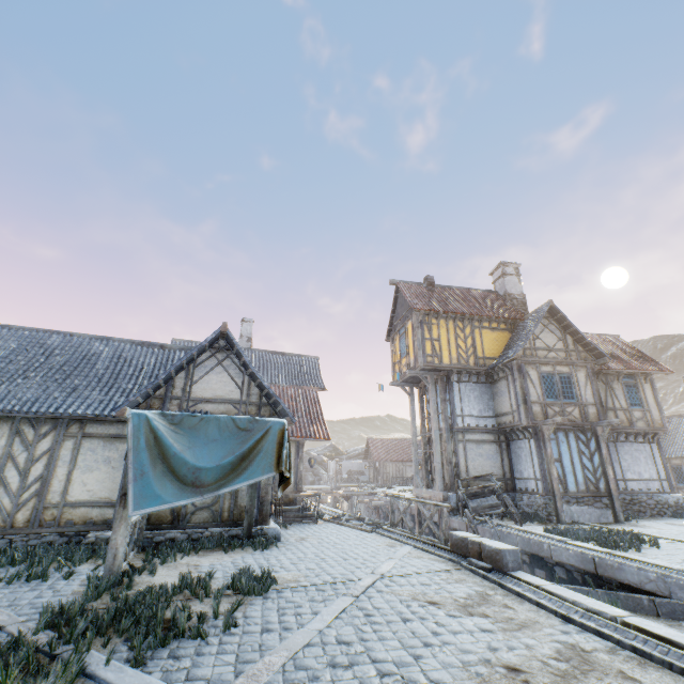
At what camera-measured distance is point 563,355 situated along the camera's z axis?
16.9 m

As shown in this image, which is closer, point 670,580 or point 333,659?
point 333,659

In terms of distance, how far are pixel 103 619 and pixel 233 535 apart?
5.31 m

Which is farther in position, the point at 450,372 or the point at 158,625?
the point at 450,372

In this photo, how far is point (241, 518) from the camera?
10.1 m

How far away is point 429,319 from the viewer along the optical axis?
18266 mm

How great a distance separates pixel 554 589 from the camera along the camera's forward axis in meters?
5.88

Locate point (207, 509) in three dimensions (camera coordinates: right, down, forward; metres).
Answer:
(-3.86, 4.82, 9.85)

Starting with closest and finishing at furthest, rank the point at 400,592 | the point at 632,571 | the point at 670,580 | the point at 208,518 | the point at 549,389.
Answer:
1. the point at 400,592
2. the point at 670,580
3. the point at 632,571
4. the point at 208,518
5. the point at 549,389

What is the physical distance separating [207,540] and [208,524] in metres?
0.64

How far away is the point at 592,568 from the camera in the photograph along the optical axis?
8641 millimetres

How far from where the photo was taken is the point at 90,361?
1134 centimetres

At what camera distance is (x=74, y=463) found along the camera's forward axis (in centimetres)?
941

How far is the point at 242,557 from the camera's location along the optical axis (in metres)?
8.27

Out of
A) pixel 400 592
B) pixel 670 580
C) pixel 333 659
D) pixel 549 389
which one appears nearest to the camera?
pixel 333 659

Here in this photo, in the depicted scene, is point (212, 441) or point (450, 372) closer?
point (212, 441)

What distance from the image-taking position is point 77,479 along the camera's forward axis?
935cm

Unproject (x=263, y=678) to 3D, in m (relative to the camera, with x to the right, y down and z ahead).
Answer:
(-0.81, 3.48, 3.54)

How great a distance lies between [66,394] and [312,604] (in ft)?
30.1

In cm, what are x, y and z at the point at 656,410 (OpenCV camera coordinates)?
(1632, 357, 1773)

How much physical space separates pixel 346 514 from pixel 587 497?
412 inches

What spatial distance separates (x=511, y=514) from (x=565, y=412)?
18.5 ft

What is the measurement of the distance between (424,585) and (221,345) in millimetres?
8917
